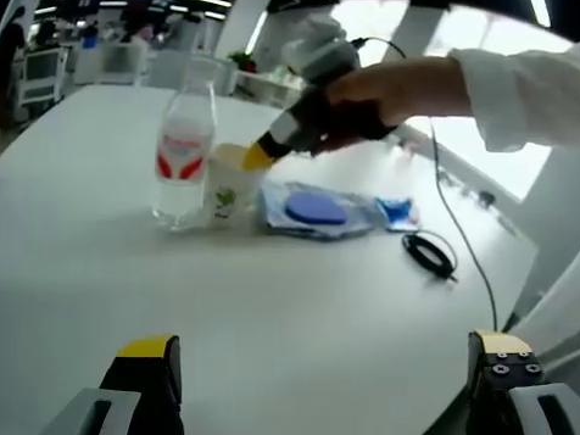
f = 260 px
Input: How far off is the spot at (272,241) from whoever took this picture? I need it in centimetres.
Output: About 31.2 cm
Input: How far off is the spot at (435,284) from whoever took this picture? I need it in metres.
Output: About 0.350 m
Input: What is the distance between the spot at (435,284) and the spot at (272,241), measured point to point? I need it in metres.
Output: About 0.262 m
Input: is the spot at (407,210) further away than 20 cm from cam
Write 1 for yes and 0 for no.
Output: 1
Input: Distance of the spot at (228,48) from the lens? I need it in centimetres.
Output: About 448.9 cm
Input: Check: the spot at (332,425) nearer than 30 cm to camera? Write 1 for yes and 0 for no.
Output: 1
